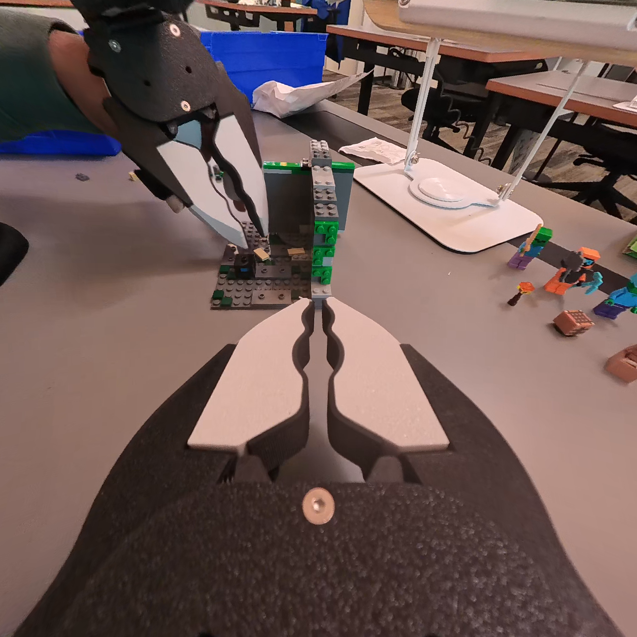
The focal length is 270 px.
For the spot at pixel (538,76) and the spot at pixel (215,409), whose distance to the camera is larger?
The spot at pixel (538,76).

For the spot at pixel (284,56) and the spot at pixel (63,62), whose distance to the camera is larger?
The spot at pixel (284,56).

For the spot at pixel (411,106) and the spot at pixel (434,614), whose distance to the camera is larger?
The spot at pixel (411,106).

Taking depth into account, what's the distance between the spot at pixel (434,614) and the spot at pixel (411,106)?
2525 mm.

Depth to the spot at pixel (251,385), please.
79 mm.

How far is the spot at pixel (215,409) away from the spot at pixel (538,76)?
2176 mm.

